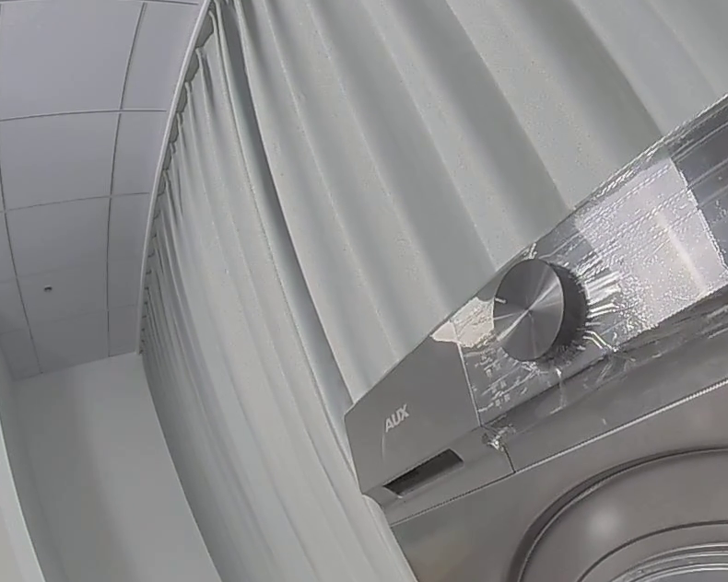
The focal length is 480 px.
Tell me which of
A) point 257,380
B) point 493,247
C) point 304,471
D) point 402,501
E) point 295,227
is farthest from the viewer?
point 257,380

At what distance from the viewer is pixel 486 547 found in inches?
13.07

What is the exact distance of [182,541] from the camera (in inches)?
136.42

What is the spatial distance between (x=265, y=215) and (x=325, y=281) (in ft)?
1.308

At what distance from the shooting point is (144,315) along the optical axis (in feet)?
13.112

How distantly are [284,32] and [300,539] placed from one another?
1750mm

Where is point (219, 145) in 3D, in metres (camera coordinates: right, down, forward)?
(-0.587, -0.581, 2.039)

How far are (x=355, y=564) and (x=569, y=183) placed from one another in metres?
1.306

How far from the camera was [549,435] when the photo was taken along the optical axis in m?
0.268

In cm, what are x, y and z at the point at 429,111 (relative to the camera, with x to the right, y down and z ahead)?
(11.4, -36.7, 100.1)

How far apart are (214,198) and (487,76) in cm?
144.6

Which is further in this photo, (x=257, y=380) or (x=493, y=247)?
(x=257, y=380)

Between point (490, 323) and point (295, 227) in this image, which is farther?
point (295, 227)

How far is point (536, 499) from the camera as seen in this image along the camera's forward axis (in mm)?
282

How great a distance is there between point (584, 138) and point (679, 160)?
1.909 ft

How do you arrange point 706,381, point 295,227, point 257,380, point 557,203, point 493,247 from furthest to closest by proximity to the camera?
point 257,380
point 295,227
point 493,247
point 557,203
point 706,381

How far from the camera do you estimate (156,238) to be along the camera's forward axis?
11.215 ft

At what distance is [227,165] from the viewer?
6.411ft

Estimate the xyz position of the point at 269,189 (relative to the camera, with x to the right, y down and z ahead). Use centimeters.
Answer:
(-30.4, -32.2, 163.3)

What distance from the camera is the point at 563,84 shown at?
73.9cm

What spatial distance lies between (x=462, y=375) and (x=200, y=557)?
3.877 metres

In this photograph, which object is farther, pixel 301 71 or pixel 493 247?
pixel 301 71

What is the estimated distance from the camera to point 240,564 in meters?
2.751
